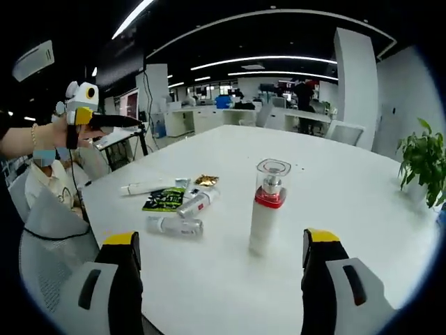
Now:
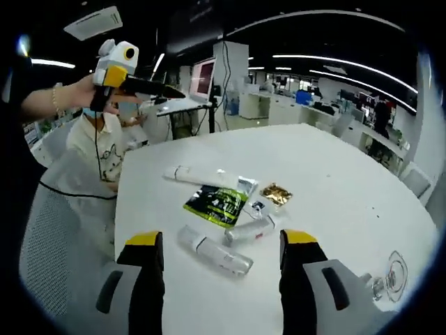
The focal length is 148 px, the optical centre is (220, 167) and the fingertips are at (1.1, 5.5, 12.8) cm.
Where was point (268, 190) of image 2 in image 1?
[199, 180]
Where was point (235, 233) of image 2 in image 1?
[184, 209]
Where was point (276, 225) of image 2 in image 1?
[210, 196]
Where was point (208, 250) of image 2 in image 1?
[169, 224]
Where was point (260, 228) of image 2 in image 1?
[199, 200]
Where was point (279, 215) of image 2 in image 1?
[211, 190]
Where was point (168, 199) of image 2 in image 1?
[130, 209]
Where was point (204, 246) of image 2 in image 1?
[165, 222]
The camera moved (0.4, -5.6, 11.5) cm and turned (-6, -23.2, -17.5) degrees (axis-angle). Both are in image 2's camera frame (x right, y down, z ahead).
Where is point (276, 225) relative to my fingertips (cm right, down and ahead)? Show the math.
In image 1: (210, 196)
Lens distortion: too large to triangulate
Depth by eye ≈ 23.5 cm
Right of the camera ≈ 9.9 cm
Down from the camera ≈ 10.3 cm
From the fingertips = (right, down, depth) - fingertips = (9.9, 10.3, 23.5) - (1.1, 5.5, 12.8) = (8.8, 4.8, 10.7) cm
Between the fingers? no
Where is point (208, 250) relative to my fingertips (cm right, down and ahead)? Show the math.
In image 1: (169, 224)
Lens distortion: too large to triangulate
Depth by eye ≈ 19.0 cm
Right of the camera ≈ -1.8 cm
Down from the camera ≈ 12.0 cm
From the fingertips = (right, down, depth) - fingertips = (-1.8, 12.0, 19.0) - (1.1, 5.5, 12.8) = (-2.9, 6.5, 6.2) cm
Between the fingers? no
